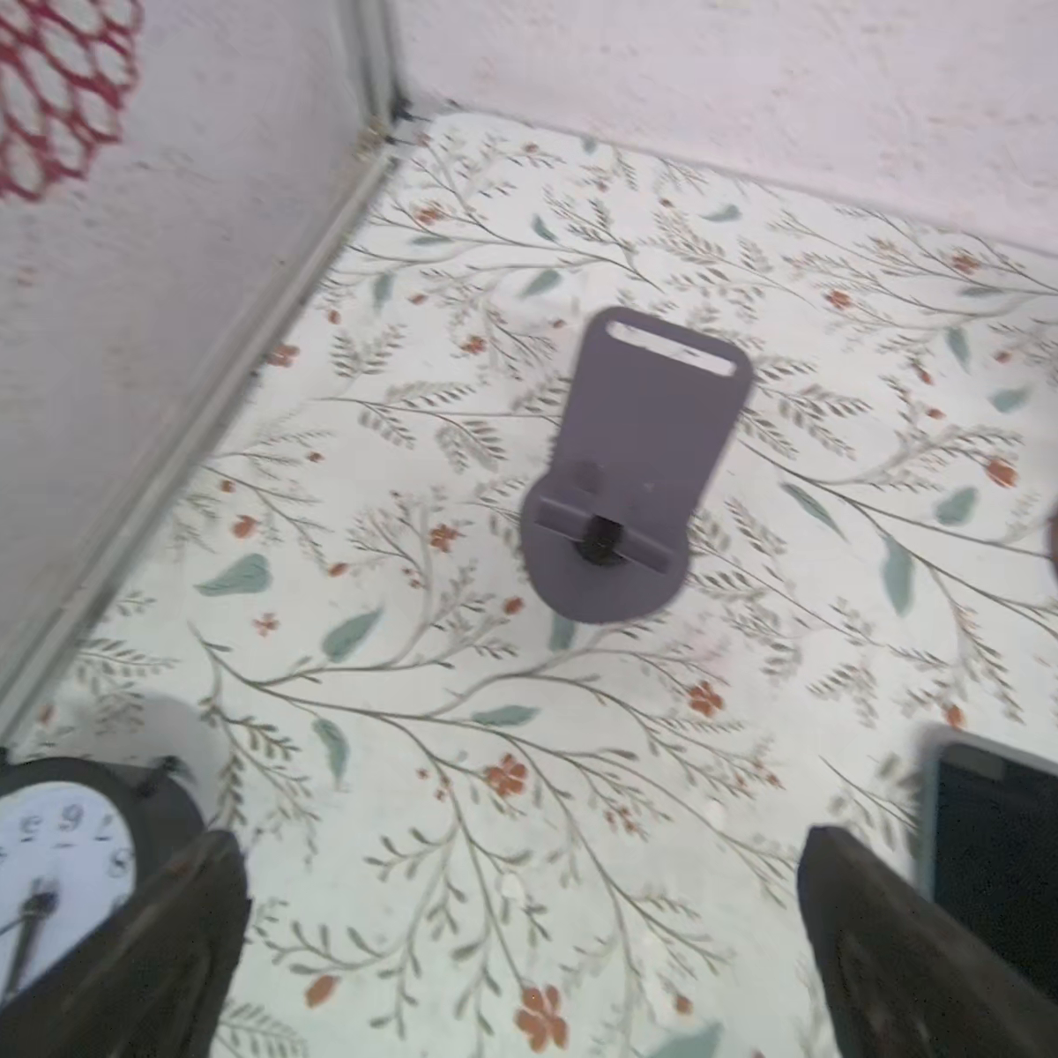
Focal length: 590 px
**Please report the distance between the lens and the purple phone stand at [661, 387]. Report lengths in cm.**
19.9 cm

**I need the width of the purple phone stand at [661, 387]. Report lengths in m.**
0.056 m

